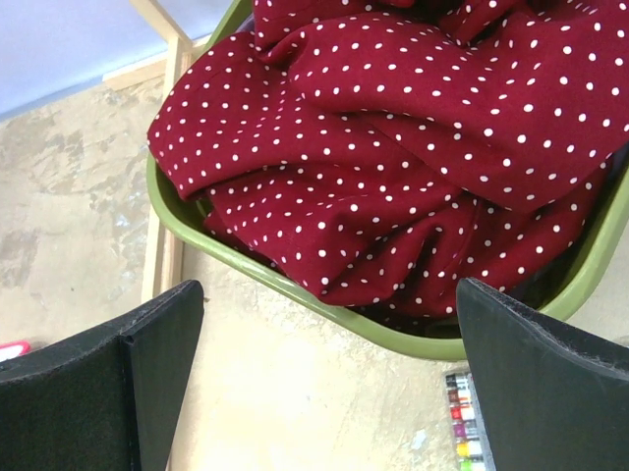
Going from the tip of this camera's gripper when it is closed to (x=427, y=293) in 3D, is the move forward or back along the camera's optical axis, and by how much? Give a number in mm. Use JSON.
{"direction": "forward", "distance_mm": 53}

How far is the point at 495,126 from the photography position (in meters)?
0.16

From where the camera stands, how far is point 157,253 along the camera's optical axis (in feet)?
1.46

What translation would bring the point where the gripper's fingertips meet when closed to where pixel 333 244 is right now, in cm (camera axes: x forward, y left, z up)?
(3.6, -0.3, 1.4)

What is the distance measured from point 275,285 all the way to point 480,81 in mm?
134

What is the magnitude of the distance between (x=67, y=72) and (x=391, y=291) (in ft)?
2.24

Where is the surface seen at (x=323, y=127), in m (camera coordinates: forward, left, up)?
(0.212, -0.005, 0.054)

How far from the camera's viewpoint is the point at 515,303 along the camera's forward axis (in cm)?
11.2

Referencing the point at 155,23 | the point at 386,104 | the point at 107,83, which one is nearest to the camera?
the point at 386,104

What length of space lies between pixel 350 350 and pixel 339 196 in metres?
0.20

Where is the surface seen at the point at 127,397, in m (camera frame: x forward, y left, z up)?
(0.095, 0.041, -0.036)

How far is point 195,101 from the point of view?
25.5cm

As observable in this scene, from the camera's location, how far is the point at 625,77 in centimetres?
16.3

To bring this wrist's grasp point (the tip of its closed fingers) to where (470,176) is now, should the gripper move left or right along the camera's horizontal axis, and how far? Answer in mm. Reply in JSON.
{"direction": "right", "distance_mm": 61}

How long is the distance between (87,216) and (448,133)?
1.663 ft

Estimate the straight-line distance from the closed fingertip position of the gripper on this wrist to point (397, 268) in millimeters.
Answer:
55

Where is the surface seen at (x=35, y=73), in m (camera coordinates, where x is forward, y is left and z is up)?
(0.663, 0.421, 0.246)

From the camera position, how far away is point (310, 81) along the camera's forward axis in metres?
0.21

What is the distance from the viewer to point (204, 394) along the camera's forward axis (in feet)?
1.33

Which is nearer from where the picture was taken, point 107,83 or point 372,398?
point 372,398

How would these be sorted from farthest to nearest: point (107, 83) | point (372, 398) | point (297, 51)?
point (107, 83)
point (372, 398)
point (297, 51)

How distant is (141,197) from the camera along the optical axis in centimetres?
52.6

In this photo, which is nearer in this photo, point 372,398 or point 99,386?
point 99,386

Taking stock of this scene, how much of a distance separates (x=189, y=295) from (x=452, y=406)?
10.12 inches

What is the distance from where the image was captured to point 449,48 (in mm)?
194

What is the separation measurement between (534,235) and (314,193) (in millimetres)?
107

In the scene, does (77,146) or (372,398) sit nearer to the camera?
(372,398)
